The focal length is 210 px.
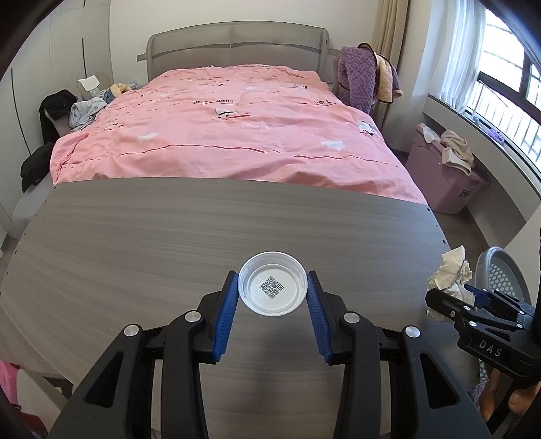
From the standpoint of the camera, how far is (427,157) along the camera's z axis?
3.988 ft

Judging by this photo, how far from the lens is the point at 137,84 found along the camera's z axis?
1644 mm

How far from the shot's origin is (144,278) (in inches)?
7.11

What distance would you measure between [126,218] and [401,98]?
2219 mm

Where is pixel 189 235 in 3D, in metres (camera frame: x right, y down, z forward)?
(-0.091, 0.006, 0.219)

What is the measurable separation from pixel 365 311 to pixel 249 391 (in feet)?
0.422

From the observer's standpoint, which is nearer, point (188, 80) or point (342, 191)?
point (342, 191)

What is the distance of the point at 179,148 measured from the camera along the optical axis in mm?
468

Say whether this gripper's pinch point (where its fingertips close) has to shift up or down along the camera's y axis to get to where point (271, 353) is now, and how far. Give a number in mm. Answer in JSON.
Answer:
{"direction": "down", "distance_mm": 67}

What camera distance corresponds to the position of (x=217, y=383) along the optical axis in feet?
0.424

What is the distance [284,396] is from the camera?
12.6 centimetres

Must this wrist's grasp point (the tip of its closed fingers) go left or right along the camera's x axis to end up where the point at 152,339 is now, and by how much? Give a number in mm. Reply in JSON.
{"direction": "left", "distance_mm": 48}

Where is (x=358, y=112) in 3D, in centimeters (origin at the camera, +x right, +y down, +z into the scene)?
(39.3, -53.5, 77.1)

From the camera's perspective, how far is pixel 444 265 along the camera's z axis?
136 millimetres

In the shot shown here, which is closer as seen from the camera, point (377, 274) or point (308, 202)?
point (377, 274)

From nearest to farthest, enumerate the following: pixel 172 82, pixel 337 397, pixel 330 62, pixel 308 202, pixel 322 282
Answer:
pixel 337 397
pixel 322 282
pixel 308 202
pixel 172 82
pixel 330 62

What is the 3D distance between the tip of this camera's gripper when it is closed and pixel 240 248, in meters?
0.091

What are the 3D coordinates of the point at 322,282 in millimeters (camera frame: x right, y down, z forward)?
(50, 50, 196)

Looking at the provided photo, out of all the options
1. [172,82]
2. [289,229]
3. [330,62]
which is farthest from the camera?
[330,62]

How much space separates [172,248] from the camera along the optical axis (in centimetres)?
20.7

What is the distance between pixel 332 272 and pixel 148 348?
0.180 metres

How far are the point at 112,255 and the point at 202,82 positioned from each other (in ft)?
4.940

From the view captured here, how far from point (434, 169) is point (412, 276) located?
1.520 meters

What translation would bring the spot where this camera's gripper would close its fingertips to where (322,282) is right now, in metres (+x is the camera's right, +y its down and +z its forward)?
(0.050, 0.016, 0.065)

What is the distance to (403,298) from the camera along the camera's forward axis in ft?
0.608

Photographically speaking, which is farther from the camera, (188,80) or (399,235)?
(188,80)

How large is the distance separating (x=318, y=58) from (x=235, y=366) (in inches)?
89.84
